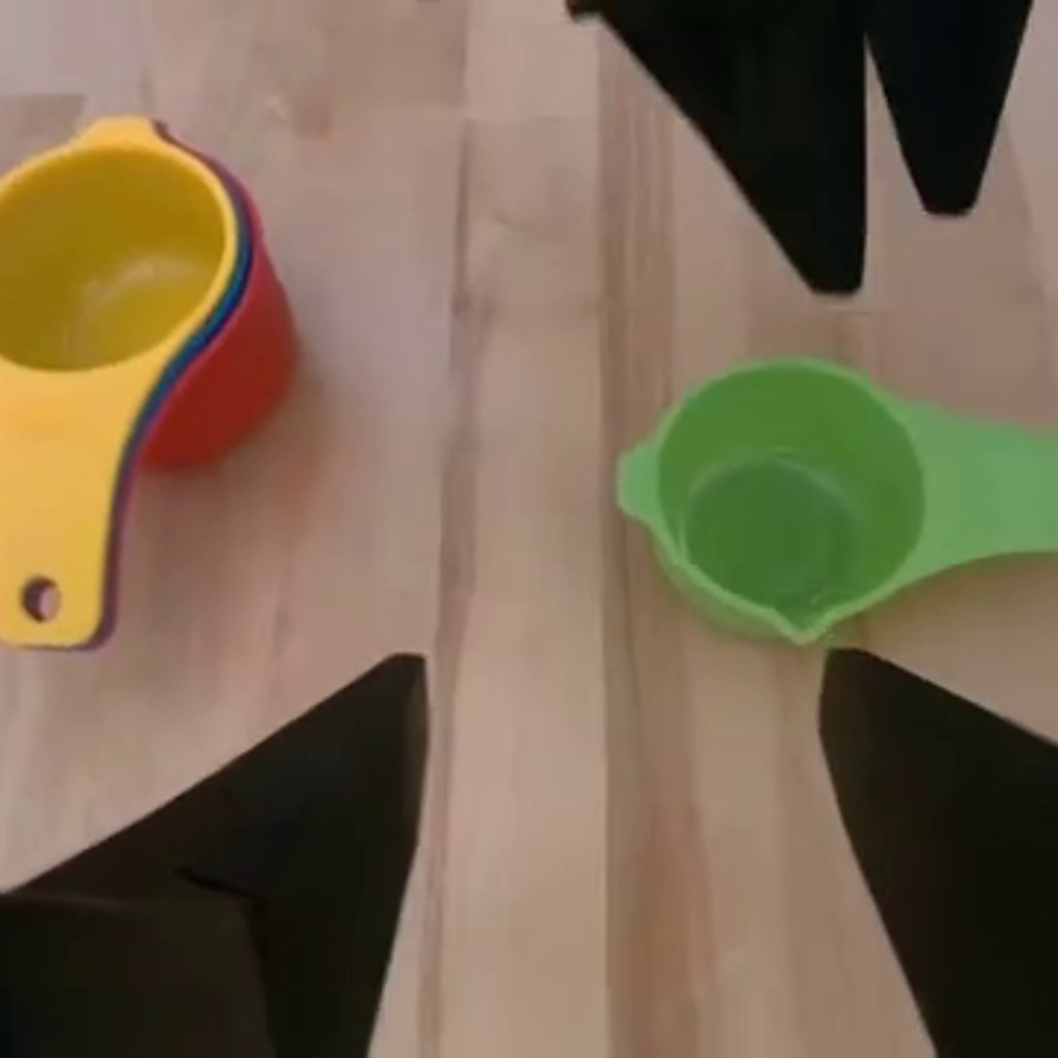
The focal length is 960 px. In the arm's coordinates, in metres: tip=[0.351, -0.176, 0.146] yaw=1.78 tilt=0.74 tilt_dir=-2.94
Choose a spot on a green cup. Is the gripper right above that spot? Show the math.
Green cup: at (818, 489)
Spot straight below the gripper: (582, 830)
Offset right in the picture ~ 0.071 m
Offset up in the picture ~ 0.094 m
Picture right, in the arm's axes = (cos(yaw), sin(yaw)) = (cos(1.78), sin(1.78)) = (-0.208, 0.978)
Picture up, in the arm's axes = (-sin(yaw), cos(yaw)) = (-0.978, -0.208)
Move = offset right * picture right + offset up * picture up = 0.071 * (-0.208, 0.978) + 0.094 * (-0.978, -0.208) = (-0.107, 0.050) m
Target = tip + move = (0.351, -0.176) + (-0.107, 0.050) = (0.244, -0.126) m
Length of the move = sqrt((-0.107)**2 + 0.050**2) = 0.118 m
Lined up (within 0.02 m)? 0.118 >= 0.02, so no
